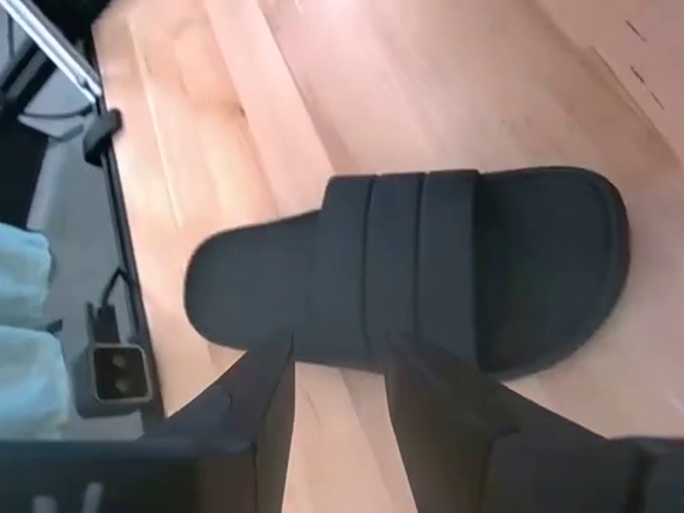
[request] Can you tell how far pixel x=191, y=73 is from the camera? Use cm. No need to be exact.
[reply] 40
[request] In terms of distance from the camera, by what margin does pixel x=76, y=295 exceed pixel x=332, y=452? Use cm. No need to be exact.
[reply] 177
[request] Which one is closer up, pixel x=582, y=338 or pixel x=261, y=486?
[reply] pixel x=261, y=486
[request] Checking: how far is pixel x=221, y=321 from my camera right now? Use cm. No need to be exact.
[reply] 28
